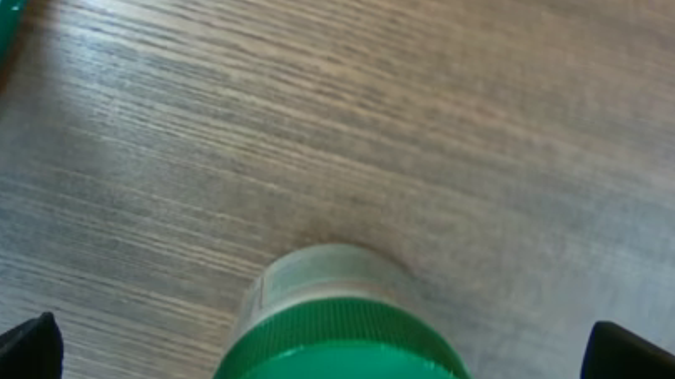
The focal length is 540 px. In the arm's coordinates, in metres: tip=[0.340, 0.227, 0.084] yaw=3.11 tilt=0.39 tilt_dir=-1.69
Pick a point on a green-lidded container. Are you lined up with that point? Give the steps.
Green-lidded container: at (340, 378)
Going straight down, the gripper lands at: (318, 316)
Offset right in the image: about 0.004 m
Offset up in the image: about -0.009 m
Image right, in the arm's axes = (cos(yaw), sin(yaw)) = (cos(3.11), sin(3.11)) = (-1.000, 0.032)
Image up, in the arm's axes = (-sin(yaw), cos(yaw)) = (-0.032, -1.000)
Move = offset right * image right + offset up * image up = 0.004 * (-1.000, 0.032) + (-0.009) * (-0.032, -1.000) = (-0.004, 0.009) m
Goal = tip + move = (0.340, 0.227) + (-0.004, 0.009) = (0.336, 0.236) m
Distance to move = sqrt((-0.004)^2 + 0.009^2) = 0.010 m
Lined up (within 0.02 m)? 0.010 < 0.02, so yes
